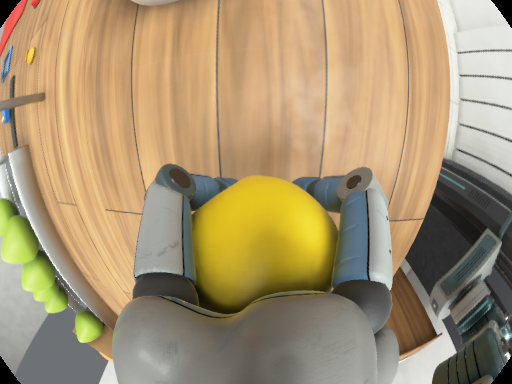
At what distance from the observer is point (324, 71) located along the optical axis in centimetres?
16.0

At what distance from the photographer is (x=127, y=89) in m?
0.174

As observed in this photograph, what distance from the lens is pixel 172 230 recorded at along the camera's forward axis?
59 mm

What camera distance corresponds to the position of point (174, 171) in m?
0.082

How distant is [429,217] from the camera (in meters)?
0.915

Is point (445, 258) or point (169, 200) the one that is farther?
point (445, 258)

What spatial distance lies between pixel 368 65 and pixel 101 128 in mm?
374

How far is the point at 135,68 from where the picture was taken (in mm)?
162

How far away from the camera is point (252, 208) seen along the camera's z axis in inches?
2.50

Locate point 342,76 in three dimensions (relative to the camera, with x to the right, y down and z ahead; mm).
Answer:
(96, -129, 160)

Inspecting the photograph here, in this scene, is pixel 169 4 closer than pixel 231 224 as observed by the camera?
No

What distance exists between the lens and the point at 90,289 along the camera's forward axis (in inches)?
16.98

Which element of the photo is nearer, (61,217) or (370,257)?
(370,257)

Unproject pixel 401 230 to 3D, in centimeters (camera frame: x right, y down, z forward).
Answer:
(25.0, 6.6, 24.0)

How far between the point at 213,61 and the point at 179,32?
65mm

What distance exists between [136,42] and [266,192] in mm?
265

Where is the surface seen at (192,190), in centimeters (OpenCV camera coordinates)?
(-3.0, -0.1, 8.4)

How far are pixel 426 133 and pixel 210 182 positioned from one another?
0.948 ft

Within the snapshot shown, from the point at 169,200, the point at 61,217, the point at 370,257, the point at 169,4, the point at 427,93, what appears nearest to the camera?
the point at 370,257

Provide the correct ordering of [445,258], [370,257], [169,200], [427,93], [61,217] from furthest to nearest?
[445,258]
[61,217]
[427,93]
[169,200]
[370,257]

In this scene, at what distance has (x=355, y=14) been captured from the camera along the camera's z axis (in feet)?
0.393

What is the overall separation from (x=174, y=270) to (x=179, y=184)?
4.2 centimetres

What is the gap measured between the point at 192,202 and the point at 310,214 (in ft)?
0.190
